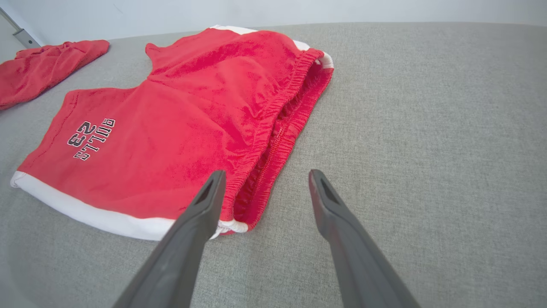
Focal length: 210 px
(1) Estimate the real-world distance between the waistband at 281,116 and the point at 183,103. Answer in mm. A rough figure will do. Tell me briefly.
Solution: Straight-line distance, the waistband at 281,116 to the point at 183,103: 108 mm.
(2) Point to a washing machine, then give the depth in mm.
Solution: There isn't a washing machine in this view.
